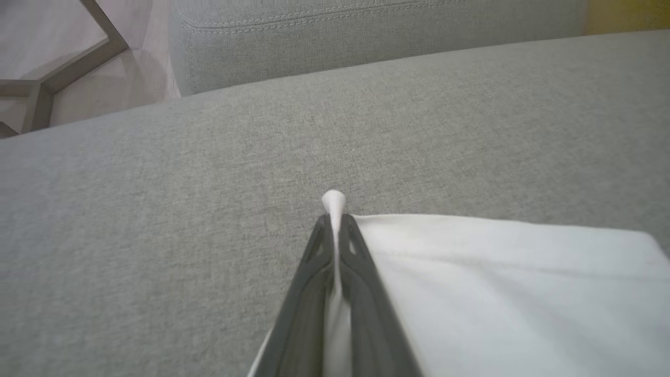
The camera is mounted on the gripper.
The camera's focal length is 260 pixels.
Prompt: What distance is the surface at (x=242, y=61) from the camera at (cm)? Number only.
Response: 26.8

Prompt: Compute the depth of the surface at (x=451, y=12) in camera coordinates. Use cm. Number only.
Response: 28.3

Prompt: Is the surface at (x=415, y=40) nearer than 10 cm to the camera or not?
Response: no

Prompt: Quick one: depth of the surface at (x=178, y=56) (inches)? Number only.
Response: 10.9

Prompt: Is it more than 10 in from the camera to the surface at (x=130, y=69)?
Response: yes

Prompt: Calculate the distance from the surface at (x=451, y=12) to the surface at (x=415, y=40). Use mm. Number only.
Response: 50

